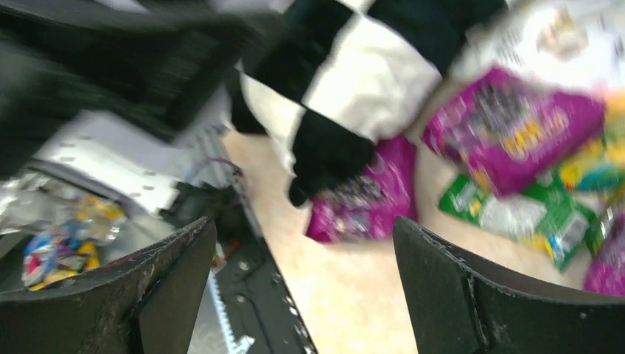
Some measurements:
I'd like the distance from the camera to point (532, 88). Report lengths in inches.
14.2
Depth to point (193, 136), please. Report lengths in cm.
78.1
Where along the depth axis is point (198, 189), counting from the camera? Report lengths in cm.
49.0
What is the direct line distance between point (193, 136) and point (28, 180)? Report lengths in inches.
14.7
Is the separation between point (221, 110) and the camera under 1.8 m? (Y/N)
Y
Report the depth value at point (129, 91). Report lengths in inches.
5.8
